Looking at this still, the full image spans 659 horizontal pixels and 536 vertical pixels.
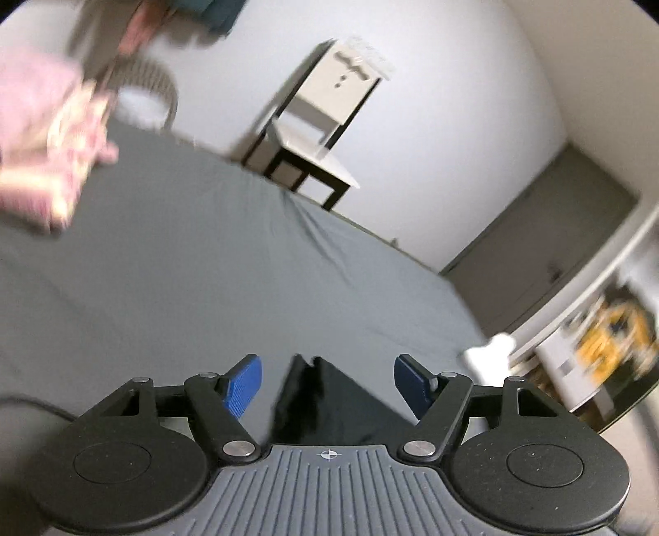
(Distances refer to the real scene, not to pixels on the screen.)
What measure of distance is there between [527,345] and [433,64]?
2.145 metres

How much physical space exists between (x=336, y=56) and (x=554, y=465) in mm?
1471

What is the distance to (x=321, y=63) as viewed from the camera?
1085 mm

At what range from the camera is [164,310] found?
0.222 m

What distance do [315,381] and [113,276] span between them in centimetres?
20.2

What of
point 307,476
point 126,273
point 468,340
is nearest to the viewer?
point 307,476

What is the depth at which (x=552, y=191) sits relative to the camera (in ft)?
7.037

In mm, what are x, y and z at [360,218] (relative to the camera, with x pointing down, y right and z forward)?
(-428, 223, 1912)

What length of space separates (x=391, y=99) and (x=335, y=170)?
0.577 metres

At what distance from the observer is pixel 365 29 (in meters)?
1.044

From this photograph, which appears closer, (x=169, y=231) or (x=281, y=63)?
(x=169, y=231)

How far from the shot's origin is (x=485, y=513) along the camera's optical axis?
0.038m

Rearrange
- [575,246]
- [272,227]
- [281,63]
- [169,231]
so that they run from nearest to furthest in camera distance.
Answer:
[169,231] < [272,227] < [281,63] < [575,246]

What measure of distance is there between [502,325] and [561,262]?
78.8cm

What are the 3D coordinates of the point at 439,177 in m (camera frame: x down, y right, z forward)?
(-0.713, 0.748, 1.831)

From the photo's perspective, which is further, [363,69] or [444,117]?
[444,117]

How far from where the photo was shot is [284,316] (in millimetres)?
317

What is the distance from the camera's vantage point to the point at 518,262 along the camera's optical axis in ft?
7.554

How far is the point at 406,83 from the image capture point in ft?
4.276

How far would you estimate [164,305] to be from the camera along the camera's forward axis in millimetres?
225

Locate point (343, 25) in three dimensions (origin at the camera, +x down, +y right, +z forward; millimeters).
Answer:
(-1168, 81, 1008)

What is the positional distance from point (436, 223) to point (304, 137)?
124.4 centimetres
